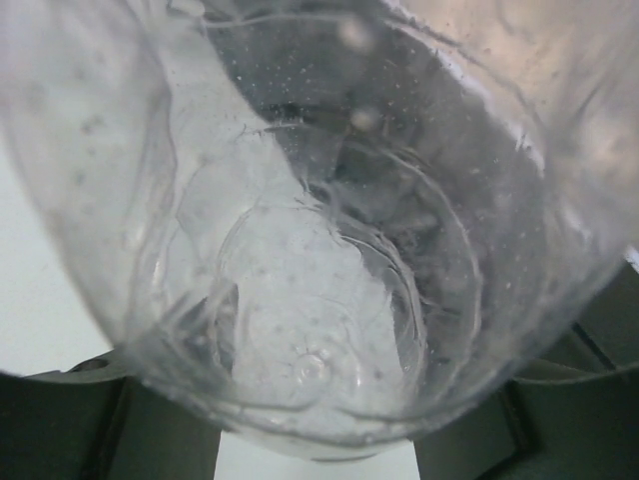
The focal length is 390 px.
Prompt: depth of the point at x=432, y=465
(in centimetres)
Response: 10.2 cm.

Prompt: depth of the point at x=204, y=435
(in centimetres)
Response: 10.6 cm.

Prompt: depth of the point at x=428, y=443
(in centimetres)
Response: 10.6 cm.

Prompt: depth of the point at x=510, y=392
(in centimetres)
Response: 6.0 cm.

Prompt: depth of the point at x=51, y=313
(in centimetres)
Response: 29.9 cm.

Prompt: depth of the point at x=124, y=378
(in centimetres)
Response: 6.3 cm.

